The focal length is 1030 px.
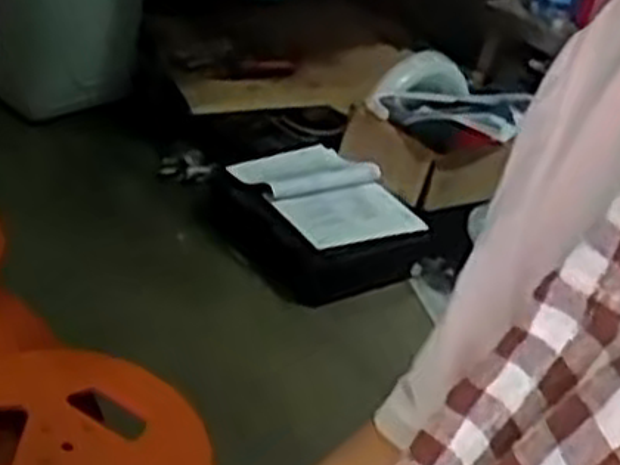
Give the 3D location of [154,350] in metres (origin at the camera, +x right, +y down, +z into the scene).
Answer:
(-0.275, 0.209, 1.806)

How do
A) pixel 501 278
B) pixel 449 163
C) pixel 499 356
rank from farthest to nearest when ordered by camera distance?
pixel 449 163
pixel 501 278
pixel 499 356

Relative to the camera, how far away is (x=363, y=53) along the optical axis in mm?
2350

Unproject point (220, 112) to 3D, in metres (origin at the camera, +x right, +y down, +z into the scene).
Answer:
(-0.190, -0.252, 2.191)

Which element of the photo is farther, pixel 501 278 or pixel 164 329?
pixel 164 329

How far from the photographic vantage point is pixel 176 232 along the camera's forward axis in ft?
6.620

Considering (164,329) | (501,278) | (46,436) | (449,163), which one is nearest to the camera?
(501,278)

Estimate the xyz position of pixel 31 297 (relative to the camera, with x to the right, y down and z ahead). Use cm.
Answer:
(-48.8, 11.3, 177.1)

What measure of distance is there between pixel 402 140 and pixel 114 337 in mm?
683

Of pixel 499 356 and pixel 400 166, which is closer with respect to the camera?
pixel 499 356

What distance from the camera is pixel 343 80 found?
2233 mm

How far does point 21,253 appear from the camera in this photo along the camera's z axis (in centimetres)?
179.0

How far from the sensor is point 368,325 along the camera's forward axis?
194.2 centimetres

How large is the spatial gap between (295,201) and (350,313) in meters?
0.245

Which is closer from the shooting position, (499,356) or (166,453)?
(499,356)

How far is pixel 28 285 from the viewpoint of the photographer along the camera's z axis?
1774 mm

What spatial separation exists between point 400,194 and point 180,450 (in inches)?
46.47

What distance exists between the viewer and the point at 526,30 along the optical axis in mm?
2394

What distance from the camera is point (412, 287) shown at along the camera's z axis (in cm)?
201.0

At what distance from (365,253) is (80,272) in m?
0.544

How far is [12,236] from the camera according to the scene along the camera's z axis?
5.994ft

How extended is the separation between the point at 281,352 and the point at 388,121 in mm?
521
